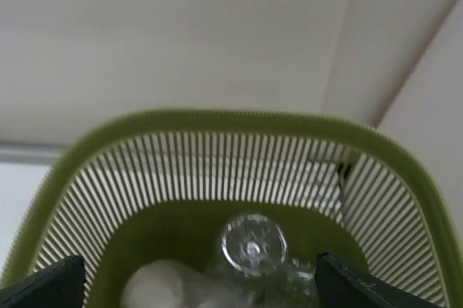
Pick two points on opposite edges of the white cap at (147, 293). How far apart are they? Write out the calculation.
Physical size: about 5.3 cm
Endpoints: (123, 293), (183, 293)
Size in pixels = 183 - 123 = 60 px
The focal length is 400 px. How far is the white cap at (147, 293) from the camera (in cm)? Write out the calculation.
Depth = focal length * physical size / size in pixels = 400 * 5.3 / 60 = 35.3 cm
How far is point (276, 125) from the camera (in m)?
0.29
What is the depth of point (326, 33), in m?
0.48
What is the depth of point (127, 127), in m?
0.28
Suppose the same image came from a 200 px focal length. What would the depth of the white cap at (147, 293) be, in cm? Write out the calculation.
Depth = focal length * physical size / size in pixels = 200 * 5.3 / 60 = 17.7 cm
